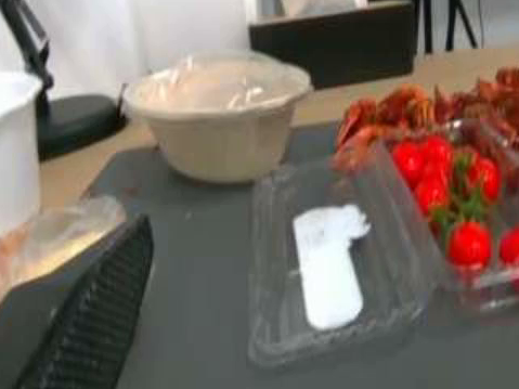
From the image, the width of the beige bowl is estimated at 12.7 centimeters.
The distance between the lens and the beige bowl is 44.3 centimeters.
